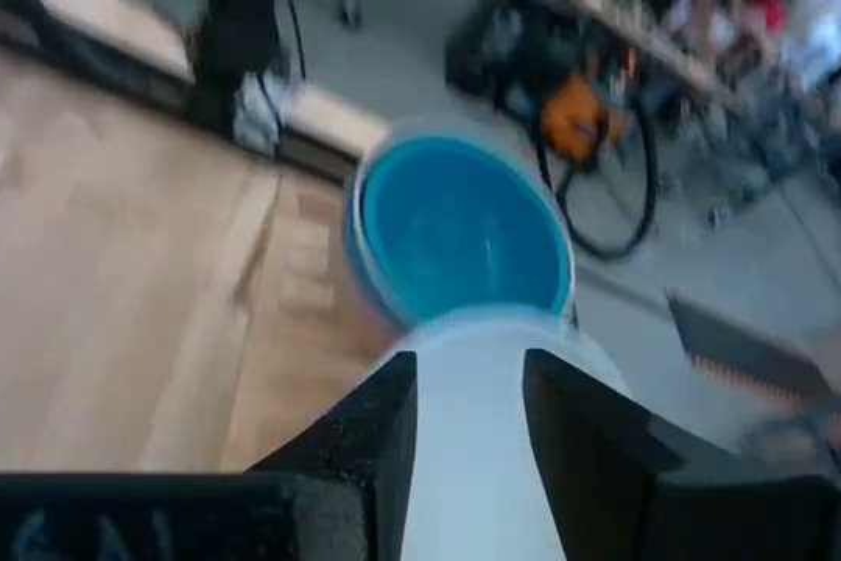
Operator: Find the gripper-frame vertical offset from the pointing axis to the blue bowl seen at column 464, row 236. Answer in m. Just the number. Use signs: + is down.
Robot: 0.040
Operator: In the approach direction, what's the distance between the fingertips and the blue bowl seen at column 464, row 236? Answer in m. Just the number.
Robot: 0.256
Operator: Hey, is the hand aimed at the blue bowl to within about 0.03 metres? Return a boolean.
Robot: False
